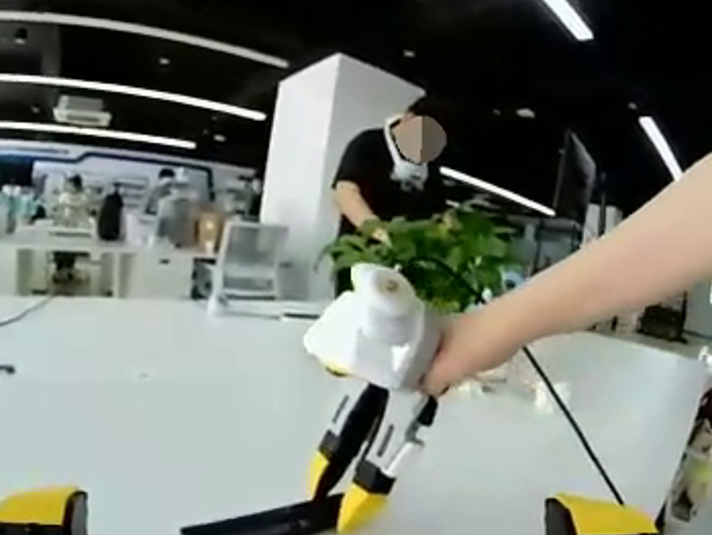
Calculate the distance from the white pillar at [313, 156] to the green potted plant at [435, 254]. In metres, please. 2.748 metres
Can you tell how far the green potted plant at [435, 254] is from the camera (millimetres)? 779 millimetres
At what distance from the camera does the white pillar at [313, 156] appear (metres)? 3.345 metres
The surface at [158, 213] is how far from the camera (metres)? 3.204 metres
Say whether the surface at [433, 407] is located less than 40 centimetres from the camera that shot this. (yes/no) yes
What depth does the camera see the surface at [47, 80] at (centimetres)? 342.6 centimetres
